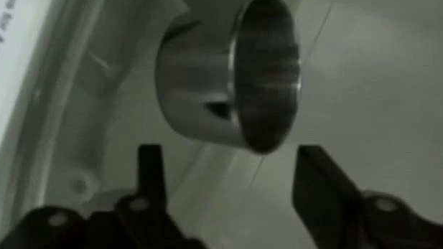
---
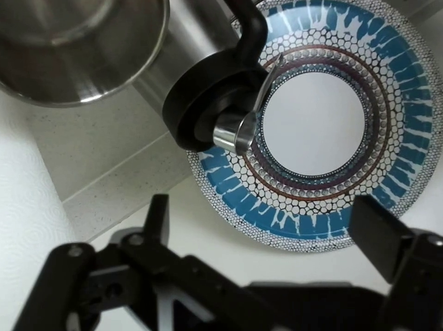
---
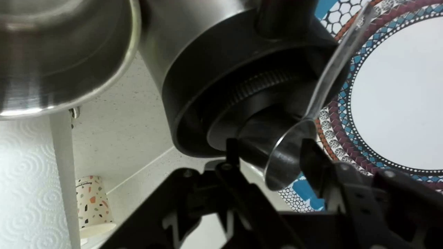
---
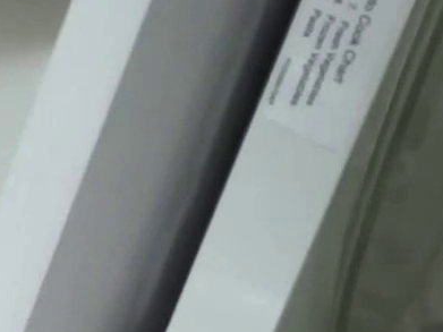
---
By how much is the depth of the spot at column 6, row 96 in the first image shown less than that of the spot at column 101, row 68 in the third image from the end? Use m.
0.235 metres
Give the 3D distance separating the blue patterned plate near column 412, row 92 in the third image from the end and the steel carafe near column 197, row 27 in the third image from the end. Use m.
0.400 metres
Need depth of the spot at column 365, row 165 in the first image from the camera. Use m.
0.404 metres
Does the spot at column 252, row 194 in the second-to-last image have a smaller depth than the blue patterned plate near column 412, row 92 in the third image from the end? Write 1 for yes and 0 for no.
1
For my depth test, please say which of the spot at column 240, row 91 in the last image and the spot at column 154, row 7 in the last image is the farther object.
The spot at column 240, row 91 in the last image
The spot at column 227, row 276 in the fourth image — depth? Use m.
0.240 metres
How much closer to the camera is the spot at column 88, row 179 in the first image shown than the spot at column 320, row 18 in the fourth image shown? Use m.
0.039 metres
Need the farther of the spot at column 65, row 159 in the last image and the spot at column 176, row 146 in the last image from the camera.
The spot at column 176, row 146 in the last image
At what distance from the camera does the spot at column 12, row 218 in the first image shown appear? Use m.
0.155 metres
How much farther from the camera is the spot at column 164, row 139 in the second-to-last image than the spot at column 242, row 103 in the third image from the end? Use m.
0.156 metres
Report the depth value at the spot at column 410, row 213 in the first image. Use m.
0.132 metres
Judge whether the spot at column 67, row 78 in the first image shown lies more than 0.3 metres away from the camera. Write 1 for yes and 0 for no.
0
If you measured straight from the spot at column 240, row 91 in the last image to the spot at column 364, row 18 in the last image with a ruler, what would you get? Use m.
0.046 metres
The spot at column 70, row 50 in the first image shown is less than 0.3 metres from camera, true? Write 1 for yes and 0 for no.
1
